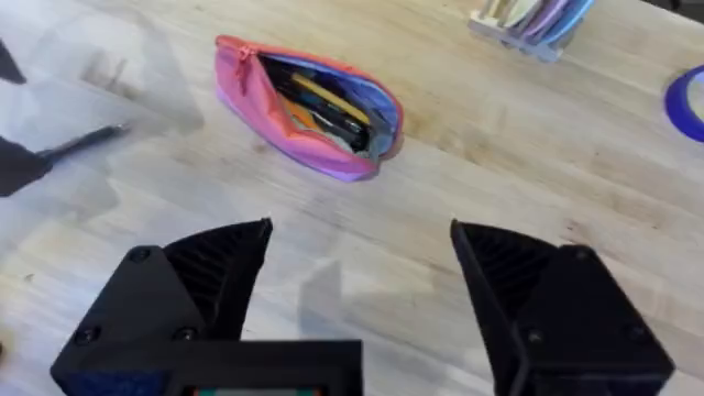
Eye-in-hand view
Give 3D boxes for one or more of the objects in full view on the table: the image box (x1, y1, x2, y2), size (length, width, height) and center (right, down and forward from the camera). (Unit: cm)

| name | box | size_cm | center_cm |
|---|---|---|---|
| pink pencil case | [216, 35, 404, 182] | [21.2, 10.3, 9.4] | [-5.2, -9.2, 43.9] |

